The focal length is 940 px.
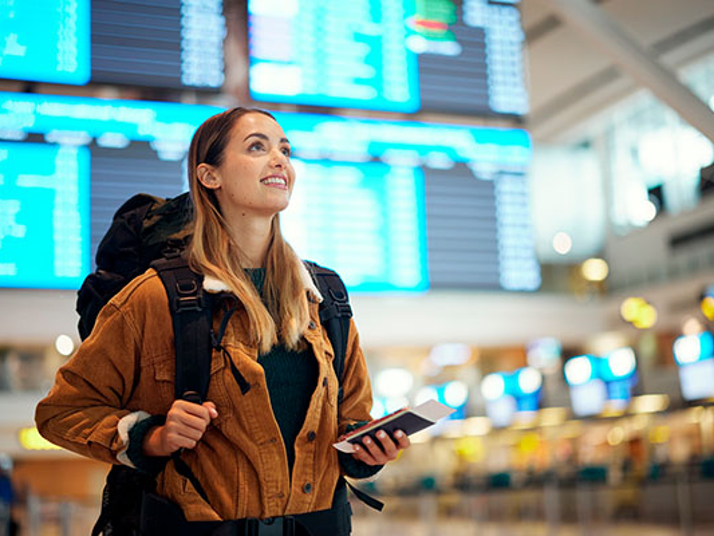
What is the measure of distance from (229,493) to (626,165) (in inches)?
963

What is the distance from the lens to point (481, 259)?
719cm

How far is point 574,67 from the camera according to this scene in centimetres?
1924

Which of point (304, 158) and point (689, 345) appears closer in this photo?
point (304, 158)

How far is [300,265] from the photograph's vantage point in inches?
86.0

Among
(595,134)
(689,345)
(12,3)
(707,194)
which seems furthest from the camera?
(595,134)

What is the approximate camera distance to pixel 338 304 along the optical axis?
2.23m

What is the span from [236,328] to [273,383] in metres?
0.14

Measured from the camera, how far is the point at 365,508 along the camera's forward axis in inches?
798

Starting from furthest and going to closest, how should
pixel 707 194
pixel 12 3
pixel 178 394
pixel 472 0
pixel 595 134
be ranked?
pixel 595 134 → pixel 707 194 → pixel 472 0 → pixel 12 3 → pixel 178 394

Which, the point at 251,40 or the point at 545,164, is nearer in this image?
the point at 251,40

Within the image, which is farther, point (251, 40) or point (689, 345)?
point (689, 345)

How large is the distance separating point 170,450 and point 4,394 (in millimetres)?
20148

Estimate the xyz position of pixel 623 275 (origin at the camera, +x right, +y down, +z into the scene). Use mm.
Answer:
(7023, 194, 24843)

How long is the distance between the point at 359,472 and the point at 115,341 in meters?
0.61

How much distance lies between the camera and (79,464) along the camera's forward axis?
28.4 metres

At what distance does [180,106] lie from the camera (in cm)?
597

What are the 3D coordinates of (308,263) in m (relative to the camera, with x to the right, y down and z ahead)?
(-0.12, -0.01, 2.43)

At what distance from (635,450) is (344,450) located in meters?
21.1

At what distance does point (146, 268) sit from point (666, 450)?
20.4m

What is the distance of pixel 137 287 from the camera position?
6.60 feet

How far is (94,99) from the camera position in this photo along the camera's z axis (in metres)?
5.84

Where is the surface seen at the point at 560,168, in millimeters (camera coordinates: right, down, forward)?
(5692, -2790, 26356)
